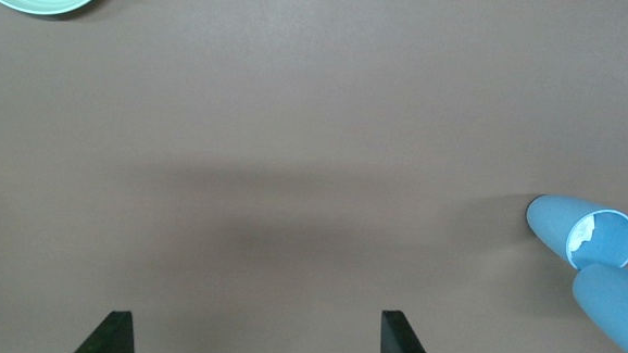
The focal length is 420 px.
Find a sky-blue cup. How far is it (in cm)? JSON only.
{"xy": [569, 227], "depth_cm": 46.6}
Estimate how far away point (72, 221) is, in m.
0.56
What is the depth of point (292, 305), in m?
0.59
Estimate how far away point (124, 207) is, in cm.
55.9
